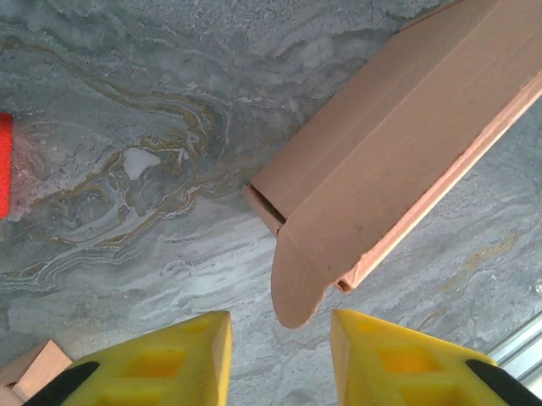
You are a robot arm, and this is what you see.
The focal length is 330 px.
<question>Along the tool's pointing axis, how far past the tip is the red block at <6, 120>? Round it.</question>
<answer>~12 cm</answer>
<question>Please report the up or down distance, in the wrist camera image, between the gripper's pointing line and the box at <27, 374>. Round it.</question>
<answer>down 10 cm</answer>
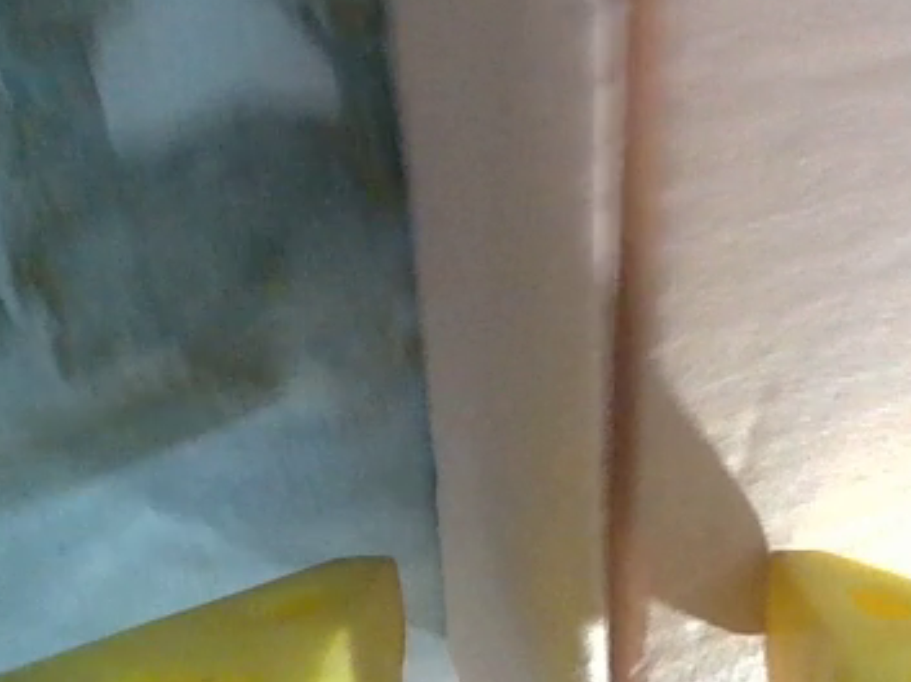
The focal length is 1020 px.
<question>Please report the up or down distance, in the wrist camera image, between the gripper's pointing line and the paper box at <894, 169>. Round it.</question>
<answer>up 4 cm</answer>
